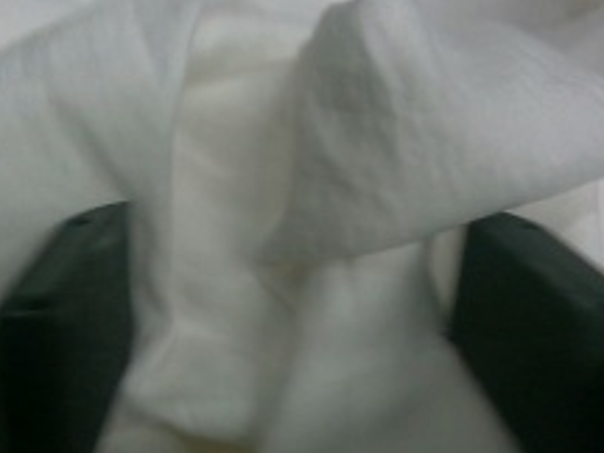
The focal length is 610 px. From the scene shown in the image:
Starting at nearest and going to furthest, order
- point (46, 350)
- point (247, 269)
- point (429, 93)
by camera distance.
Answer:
point (46, 350)
point (429, 93)
point (247, 269)

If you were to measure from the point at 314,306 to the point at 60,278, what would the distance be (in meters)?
0.06

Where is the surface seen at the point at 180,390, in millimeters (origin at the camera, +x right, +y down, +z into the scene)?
(-23, 30, 110)

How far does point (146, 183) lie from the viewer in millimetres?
123

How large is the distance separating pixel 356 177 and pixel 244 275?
3.7 centimetres

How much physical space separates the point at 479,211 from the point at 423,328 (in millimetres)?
28

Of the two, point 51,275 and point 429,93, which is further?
point 429,93

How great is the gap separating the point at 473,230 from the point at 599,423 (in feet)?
0.13

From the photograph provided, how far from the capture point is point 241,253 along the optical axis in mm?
136

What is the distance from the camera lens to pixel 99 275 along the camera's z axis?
0.282 feet

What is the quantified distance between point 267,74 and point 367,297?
0.07m

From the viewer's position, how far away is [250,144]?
0.504ft

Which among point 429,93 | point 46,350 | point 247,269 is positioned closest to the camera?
point 46,350

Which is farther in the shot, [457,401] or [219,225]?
[219,225]

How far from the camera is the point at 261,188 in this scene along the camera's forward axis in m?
0.15

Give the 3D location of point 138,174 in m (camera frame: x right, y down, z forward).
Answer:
(-0.034, -0.011, 0.123)

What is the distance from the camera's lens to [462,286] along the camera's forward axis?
109mm

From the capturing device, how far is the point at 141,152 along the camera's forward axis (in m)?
0.12

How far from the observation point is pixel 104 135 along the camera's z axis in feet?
0.40

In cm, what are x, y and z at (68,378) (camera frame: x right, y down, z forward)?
(-2.8, 1.8, 6.9)

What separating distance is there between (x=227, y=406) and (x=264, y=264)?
1.39 inches

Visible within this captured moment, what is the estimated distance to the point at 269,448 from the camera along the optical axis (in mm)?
106

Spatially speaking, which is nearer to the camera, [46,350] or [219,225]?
[46,350]
